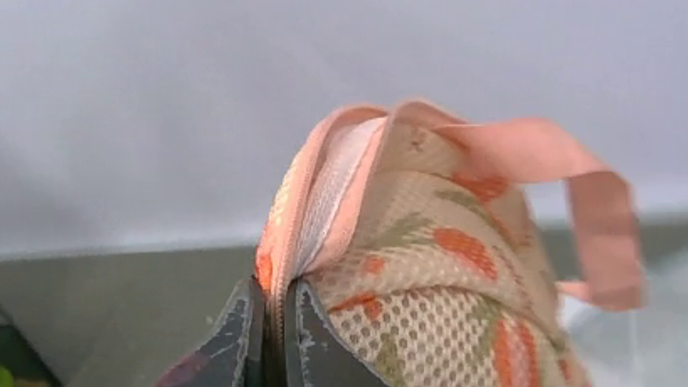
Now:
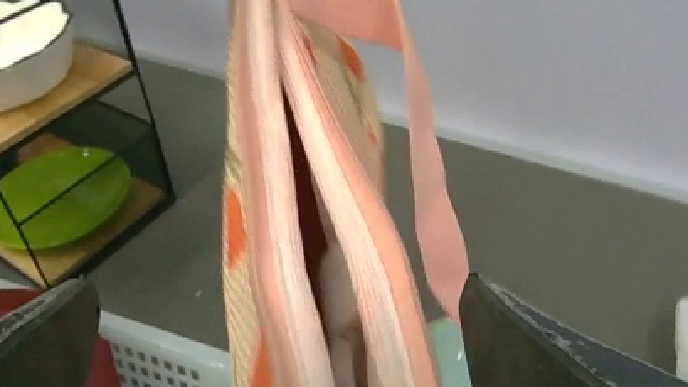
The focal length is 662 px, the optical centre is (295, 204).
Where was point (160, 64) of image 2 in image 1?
[32, 261]
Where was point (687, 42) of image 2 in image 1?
[447, 96]
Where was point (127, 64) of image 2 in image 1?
out of view
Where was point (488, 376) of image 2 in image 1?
on the gripper
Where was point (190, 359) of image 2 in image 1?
out of view
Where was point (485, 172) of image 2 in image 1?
hidden
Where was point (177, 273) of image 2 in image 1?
out of view
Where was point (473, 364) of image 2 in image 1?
on the gripper
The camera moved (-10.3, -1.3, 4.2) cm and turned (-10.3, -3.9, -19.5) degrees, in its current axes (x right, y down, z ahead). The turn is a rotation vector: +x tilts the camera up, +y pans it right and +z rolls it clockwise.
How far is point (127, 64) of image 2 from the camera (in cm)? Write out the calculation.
Match in image 1: out of view, so can't triangulate
Depth ≈ 58.0 cm
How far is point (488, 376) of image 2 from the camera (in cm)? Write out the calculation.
Match in image 1: it moves with the camera, so can't triangulate
Depth ≈ 13.0 cm
